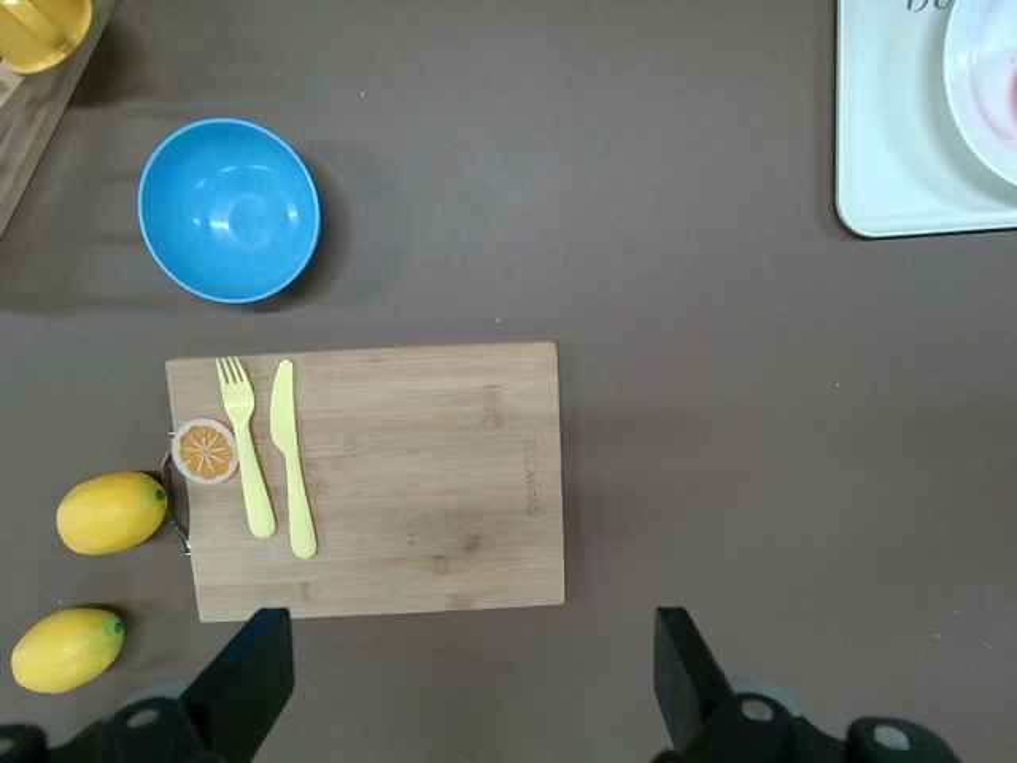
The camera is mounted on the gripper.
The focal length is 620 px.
| the orange located at 202,449 width, estimated | 55 millimetres |
| the cutting board located at 433,444 width, estimated | 322 millimetres |
